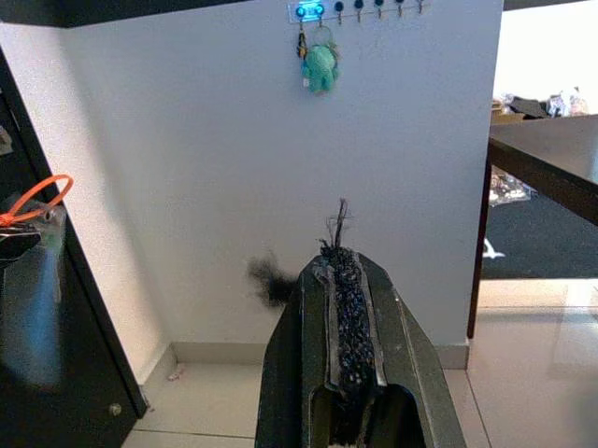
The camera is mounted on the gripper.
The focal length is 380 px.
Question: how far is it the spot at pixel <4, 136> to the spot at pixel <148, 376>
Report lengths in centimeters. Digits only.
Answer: 73.2

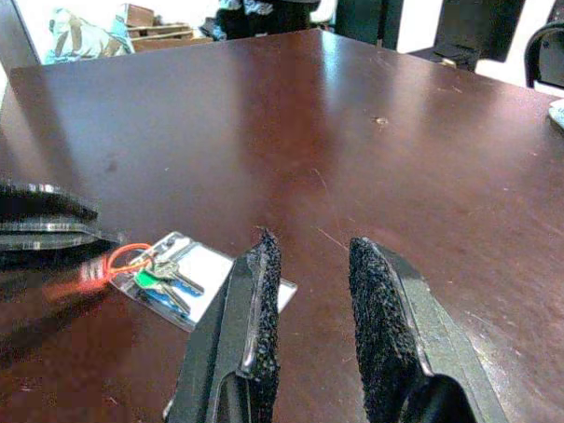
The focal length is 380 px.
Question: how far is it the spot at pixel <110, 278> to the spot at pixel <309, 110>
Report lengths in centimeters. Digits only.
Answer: 33.1

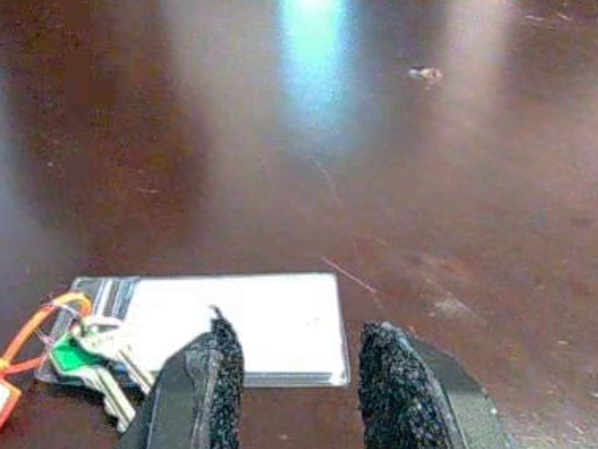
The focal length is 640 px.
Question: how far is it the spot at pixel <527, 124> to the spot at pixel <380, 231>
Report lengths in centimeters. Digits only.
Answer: 15.2

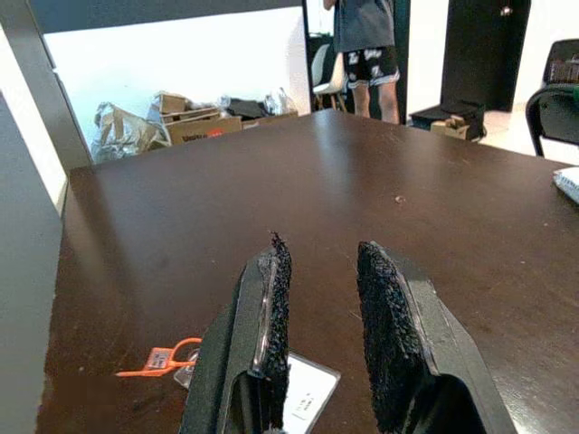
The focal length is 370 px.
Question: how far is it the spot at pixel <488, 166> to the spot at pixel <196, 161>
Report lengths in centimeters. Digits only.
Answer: 56.9

